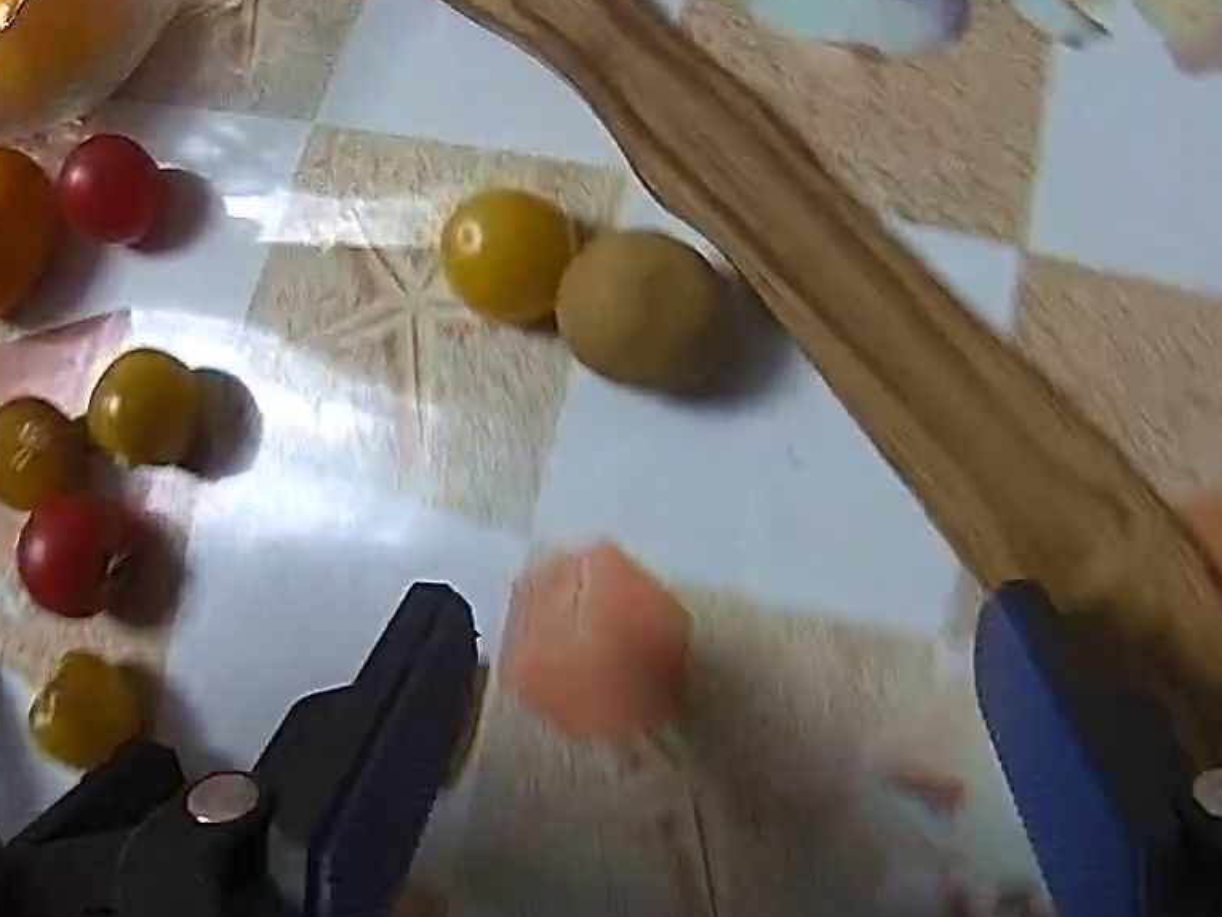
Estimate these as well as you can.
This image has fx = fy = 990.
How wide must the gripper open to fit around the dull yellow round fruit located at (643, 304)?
2.6 centimetres

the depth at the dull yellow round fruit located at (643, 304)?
13.8 centimetres

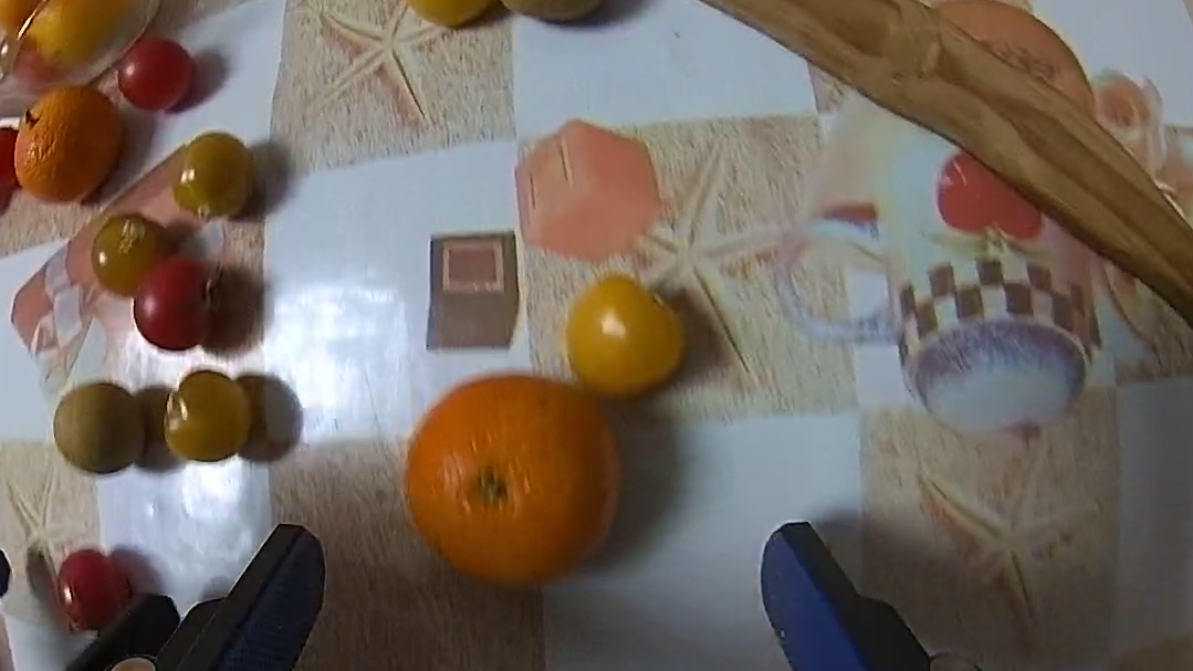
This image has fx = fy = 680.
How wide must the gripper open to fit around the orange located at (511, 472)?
3.7 centimetres

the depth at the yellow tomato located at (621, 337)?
12.1 centimetres

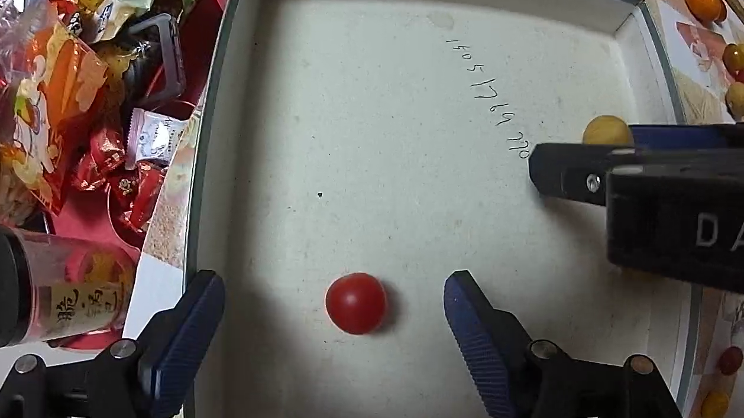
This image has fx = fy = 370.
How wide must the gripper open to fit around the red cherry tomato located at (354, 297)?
2.1 centimetres

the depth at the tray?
15.2 centimetres

